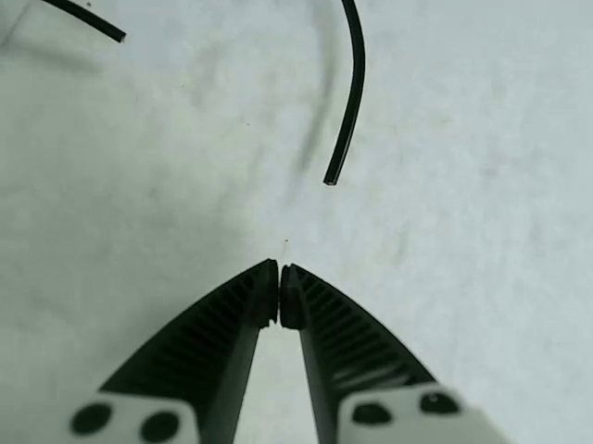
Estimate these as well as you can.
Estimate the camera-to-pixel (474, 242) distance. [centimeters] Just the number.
18.2

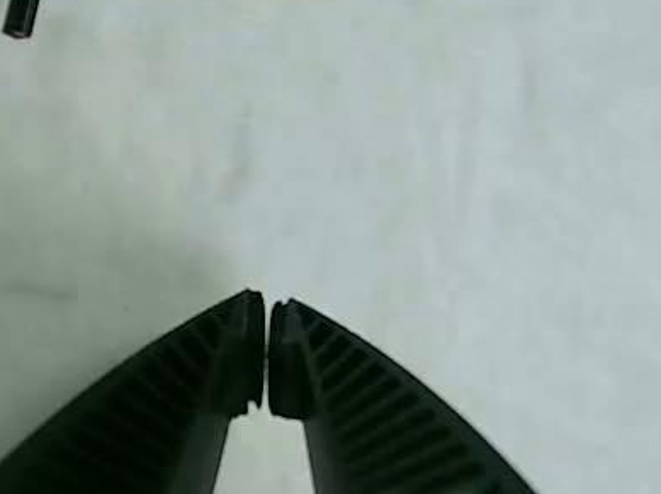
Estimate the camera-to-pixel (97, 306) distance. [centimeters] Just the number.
13.8

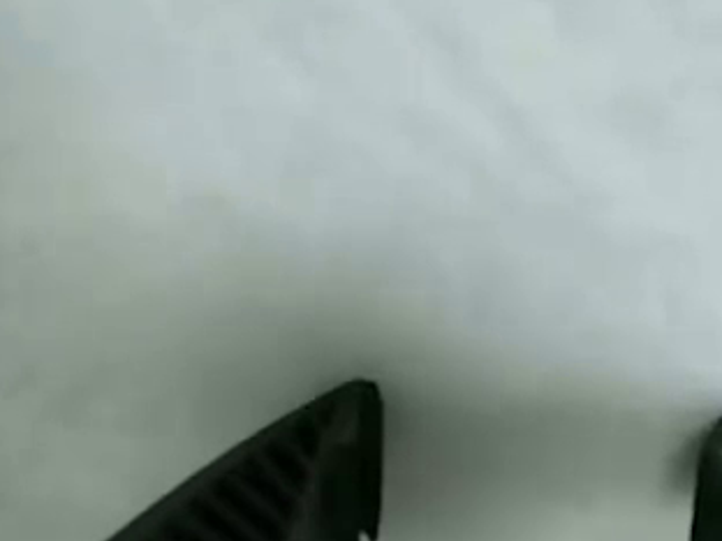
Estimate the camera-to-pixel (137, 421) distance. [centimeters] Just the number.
12.7

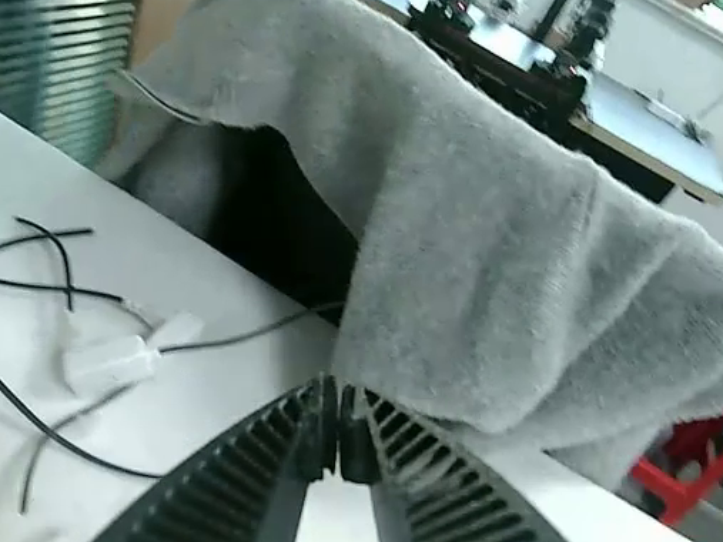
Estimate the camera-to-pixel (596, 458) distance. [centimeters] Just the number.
51.7

